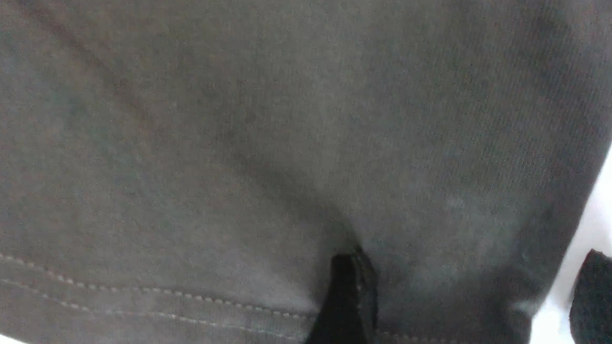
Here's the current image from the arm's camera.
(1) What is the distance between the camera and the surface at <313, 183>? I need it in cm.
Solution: 11.3 centimeters, roughly.
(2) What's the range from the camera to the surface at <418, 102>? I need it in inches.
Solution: The camera is 4.2 inches from the surface at <418, 102>.
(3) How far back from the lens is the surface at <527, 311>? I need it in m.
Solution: About 0.121 meters.
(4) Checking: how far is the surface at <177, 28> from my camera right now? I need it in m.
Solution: Estimated at 0.106 meters.
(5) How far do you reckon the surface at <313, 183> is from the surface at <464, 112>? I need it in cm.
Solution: It's about 3.7 centimeters.
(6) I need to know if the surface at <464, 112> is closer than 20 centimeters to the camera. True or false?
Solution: true
